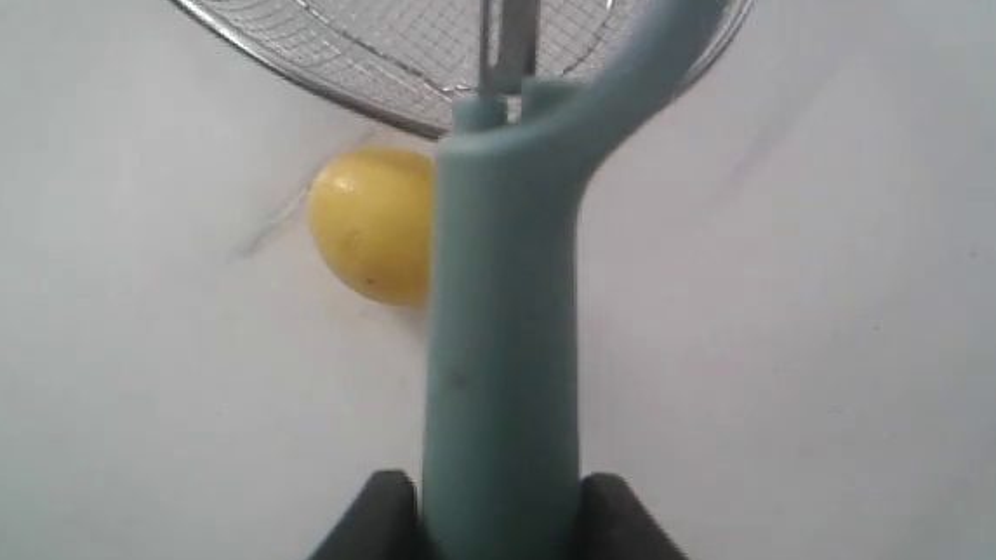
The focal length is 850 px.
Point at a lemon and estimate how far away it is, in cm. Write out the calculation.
Position in the image: (372, 195)
Edge pixels: (364, 294), (372, 146)
Apparent size = √((372 - 364)² + (294 - 146)²) = 148 px
True size ≈ 5.5 cm
Distance from the camera = focal length · true size / apparent size = 850 · 5.5 / 148 = 31.6 cm
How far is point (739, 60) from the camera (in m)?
0.380
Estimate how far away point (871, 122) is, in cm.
37.7
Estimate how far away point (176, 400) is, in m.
0.345
